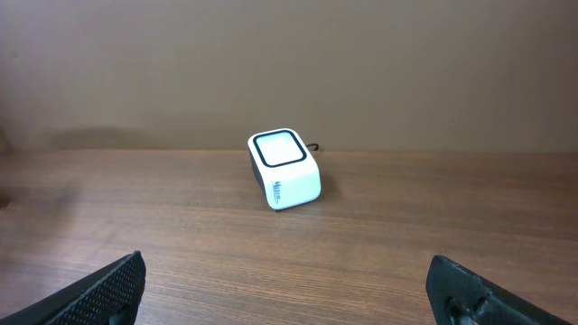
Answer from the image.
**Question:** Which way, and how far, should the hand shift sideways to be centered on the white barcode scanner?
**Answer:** left by 4 mm

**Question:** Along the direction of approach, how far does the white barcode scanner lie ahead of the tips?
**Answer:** about 327 mm

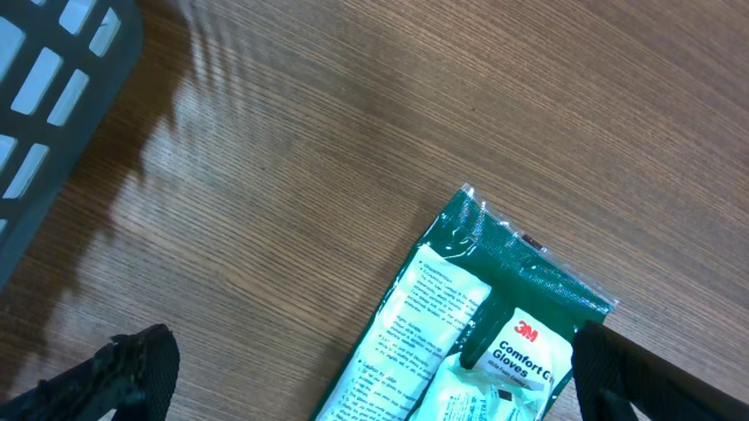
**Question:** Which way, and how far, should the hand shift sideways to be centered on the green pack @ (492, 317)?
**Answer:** right by 72 mm

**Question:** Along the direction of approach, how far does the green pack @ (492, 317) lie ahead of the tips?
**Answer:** about 112 mm

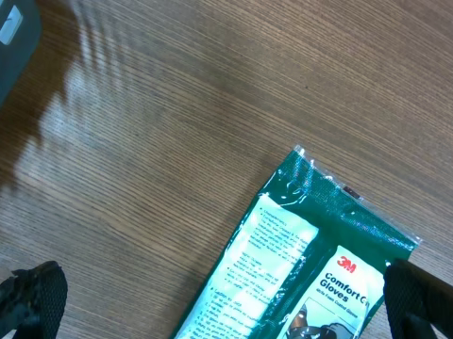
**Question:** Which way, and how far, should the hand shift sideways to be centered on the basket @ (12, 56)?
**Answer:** left by 134 mm

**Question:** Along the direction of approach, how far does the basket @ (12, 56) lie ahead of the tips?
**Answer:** about 132 mm

